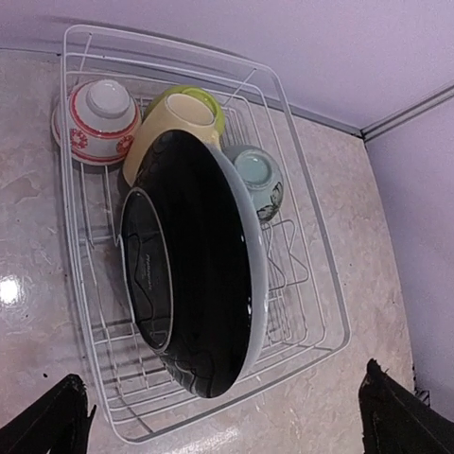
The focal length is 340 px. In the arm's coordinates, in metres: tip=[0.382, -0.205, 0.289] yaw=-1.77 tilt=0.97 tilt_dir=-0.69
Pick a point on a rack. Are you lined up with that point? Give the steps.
Rack: at (145, 406)
Spot straight below the gripper: (72, 356)
Gap right in the picture: about 0.084 m
Gap up in the picture: about -0.056 m
Picture right, in the arm's axes = (cos(yaw), sin(yaw)) = (cos(-1.77), sin(-1.77)) = (-0.198, -0.980)
Picture up, in the arm's axes = (-sin(yaw), cos(yaw)) = (0.980, -0.198)
Move = gap right * picture right + gap up * picture up = 0.084 * (-0.198, -0.980) + (-0.056) * (0.980, -0.198) = (-0.072, -0.071) m
Goal = tip + move = (0.382, -0.205) + (-0.072, -0.071) = (0.310, -0.276) m
Distance to move = sqrt((-0.072)^2 + (-0.071)^2) = 0.101 m
Lined up (within 0.02 m)? 0.101 >= 0.02, so no
